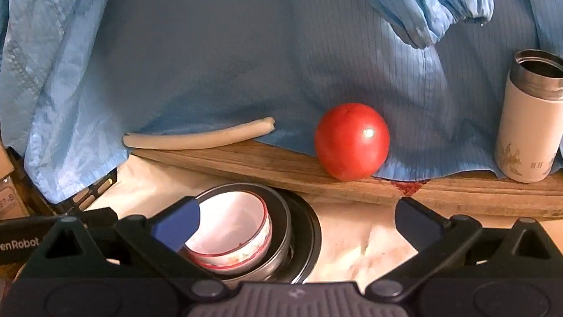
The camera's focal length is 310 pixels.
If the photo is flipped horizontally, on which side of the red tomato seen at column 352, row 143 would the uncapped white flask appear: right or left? left
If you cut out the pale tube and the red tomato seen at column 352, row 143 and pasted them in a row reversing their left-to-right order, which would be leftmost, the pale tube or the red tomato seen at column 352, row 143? the red tomato
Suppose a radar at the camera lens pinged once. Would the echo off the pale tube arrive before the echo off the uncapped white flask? no
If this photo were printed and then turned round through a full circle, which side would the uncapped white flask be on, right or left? right
